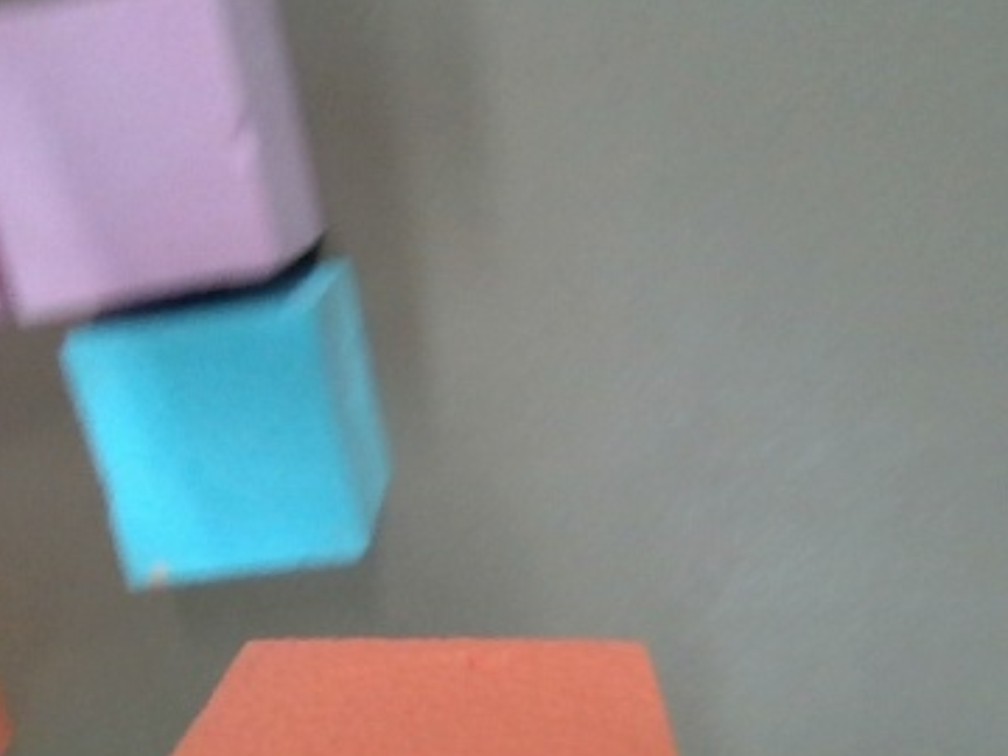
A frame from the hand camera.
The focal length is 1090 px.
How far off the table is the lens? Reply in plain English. It's 11.6 inches up.
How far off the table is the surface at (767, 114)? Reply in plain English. Its height is 0.0 inches.
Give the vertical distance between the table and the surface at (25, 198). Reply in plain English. Its height is 2.3 inches.
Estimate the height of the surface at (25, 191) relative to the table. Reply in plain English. It's 2.3 inches up.
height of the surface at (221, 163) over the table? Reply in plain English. It's 2.2 inches up.
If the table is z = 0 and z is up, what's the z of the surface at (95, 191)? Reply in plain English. It's 2.3 inches up.
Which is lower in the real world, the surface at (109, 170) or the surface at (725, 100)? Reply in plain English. The surface at (725, 100) is lower.
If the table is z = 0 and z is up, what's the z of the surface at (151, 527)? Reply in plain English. It's 2.2 inches up.
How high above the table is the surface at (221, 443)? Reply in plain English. It's 2.2 inches up.
